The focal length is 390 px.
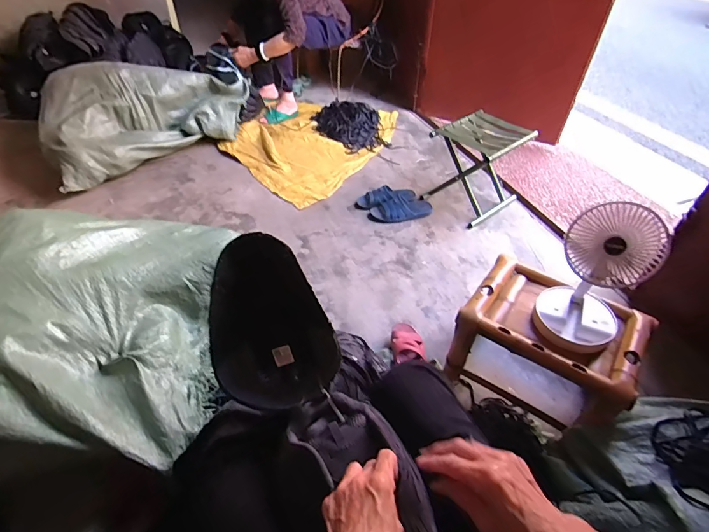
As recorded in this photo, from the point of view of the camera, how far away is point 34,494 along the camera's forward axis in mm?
692

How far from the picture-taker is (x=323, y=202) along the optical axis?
5.375 feet

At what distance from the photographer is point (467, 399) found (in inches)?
39.27

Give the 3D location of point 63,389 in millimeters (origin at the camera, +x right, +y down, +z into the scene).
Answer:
(-539, 228, 725)

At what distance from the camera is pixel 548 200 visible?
1686 mm

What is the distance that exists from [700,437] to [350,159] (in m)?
1.543

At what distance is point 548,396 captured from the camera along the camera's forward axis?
1.021m

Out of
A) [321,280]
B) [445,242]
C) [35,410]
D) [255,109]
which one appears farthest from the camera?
[255,109]

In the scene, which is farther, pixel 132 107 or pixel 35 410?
pixel 132 107

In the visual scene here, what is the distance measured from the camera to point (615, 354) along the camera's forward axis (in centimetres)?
81.7

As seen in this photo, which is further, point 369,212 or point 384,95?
point 384,95

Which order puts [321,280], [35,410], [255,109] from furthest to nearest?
[255,109], [321,280], [35,410]

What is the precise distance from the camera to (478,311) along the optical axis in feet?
2.929

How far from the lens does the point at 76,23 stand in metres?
2.089

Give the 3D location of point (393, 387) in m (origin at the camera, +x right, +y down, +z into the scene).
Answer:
(0.056, 0.176, 0.568)

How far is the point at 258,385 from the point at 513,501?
0.342m

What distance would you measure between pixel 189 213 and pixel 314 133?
32.75 inches

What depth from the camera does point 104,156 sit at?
160.8 cm

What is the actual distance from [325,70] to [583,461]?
2.477 m

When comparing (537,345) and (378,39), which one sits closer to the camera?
(537,345)

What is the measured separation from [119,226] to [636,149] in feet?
8.069

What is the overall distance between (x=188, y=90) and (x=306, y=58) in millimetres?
960

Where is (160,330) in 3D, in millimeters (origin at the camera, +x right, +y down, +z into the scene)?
(-431, 144, 871)
